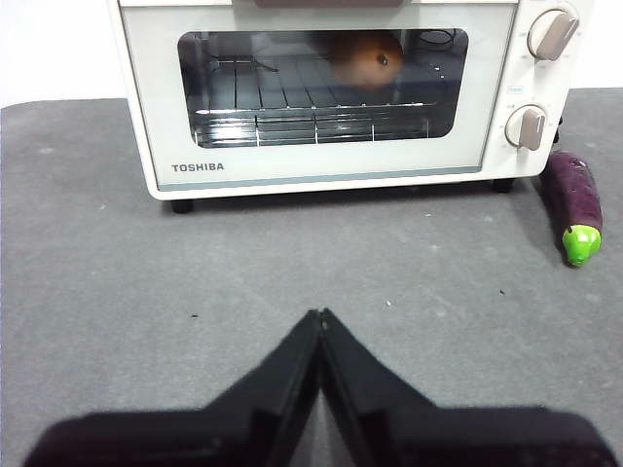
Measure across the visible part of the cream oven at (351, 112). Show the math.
Actual span ~ 35.6 cm
Endpoints: (129, 112), (562, 112)
Apparent span = 562 - 129 = 433 px
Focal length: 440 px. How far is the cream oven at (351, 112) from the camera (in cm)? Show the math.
Distance = focal length * actual span / apparent span = 440 * 35.6 / 433 = 36.2 cm
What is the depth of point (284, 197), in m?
0.436
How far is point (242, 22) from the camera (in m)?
0.312
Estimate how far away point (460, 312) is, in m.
0.302
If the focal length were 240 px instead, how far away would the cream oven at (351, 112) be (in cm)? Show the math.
Distance = focal length * actual span / apparent span = 240 * 35.6 / 433 = 19.7 cm
